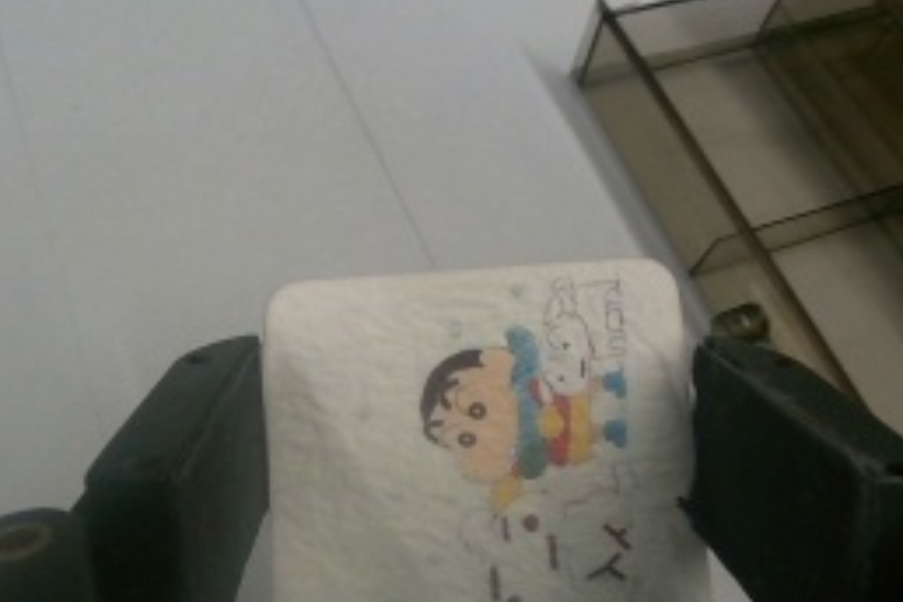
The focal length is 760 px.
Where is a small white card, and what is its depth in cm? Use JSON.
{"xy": [491, 554], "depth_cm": 8.5}
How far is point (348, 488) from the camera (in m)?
0.09
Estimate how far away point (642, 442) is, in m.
0.09
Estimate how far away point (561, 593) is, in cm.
8.4
